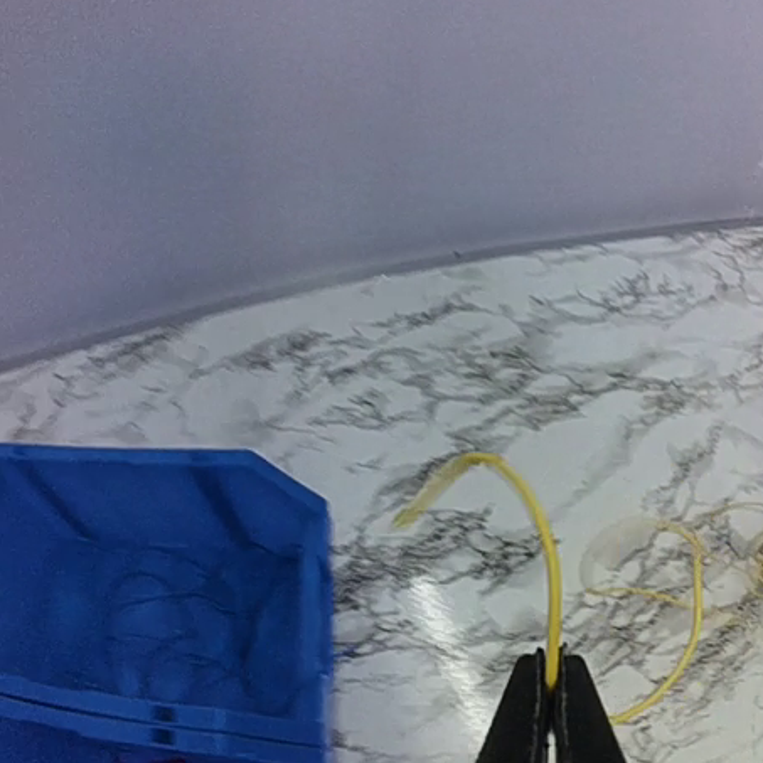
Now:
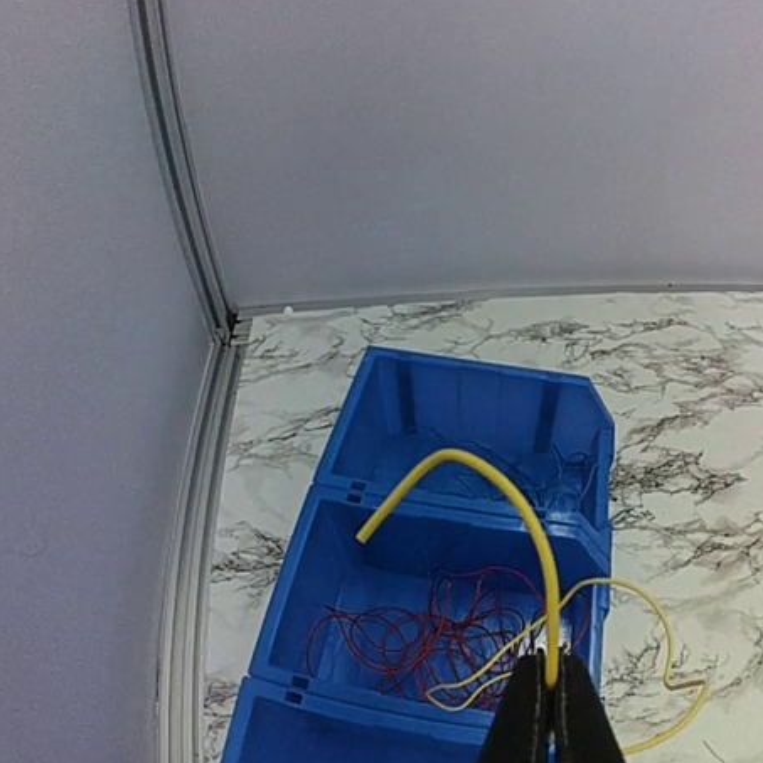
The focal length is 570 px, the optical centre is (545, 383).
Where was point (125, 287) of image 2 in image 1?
out of view
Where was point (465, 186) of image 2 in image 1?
[135, 174]
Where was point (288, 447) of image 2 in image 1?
out of view
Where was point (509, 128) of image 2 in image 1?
[171, 83]
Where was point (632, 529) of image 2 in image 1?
[385, 652]
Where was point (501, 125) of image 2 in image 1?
[159, 81]
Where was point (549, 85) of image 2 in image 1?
[213, 8]
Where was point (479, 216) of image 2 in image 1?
[165, 211]
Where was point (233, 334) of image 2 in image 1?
out of view
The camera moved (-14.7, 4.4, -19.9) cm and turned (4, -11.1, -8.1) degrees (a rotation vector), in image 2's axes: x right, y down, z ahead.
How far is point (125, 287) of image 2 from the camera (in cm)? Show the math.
Same point in image 1: out of view, so can't triangulate
Depth by eye ~ 43.6 cm
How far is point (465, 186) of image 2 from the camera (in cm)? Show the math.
Same point in image 1: (135, 174)
Lens distortion: too large to triangulate
Depth by eye ~ 64.4 cm
